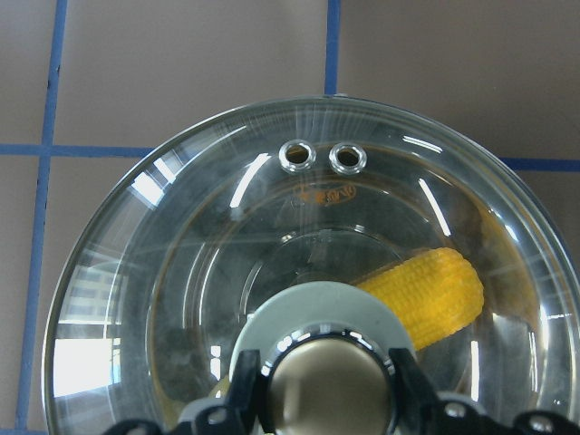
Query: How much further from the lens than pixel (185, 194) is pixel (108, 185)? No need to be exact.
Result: 13 cm
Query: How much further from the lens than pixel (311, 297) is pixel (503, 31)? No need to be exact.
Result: 19 cm
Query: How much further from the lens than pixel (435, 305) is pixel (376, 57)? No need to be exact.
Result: 13 cm
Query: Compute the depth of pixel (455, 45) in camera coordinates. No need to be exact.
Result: 35 cm
